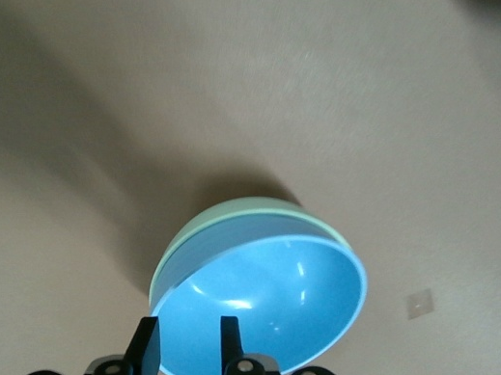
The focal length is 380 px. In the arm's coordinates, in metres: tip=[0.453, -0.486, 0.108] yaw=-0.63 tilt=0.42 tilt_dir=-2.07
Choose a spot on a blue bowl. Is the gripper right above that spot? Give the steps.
Blue bowl: pixel (261, 262)
Spot straight below the gripper: (187, 205)
Gap right in the picture ≈ 0.050 m
Gap up in the picture ≈ -0.038 m
Picture right, in the arm's axes = (cos(yaw), sin(yaw)) = (cos(-0.63), sin(-0.63)) = (0.808, -0.589)
Picture up, in the arm's axes = (-sin(yaw), cos(yaw)) = (0.589, 0.808)
Move = gap right · picture right + gap up · picture up = 0.050 · (0.808, -0.589) + (-0.038) · (0.589, 0.808) = (0.018, -0.060) m
New position = tip + move = (0.453, -0.486) + (0.018, -0.060) = (0.471, -0.546) m
Length of the move = √(0.018² + (-0.060)²) = 0.063 m
Lined up (within 0.02 m)? 0.063 ≥ 0.02, so no
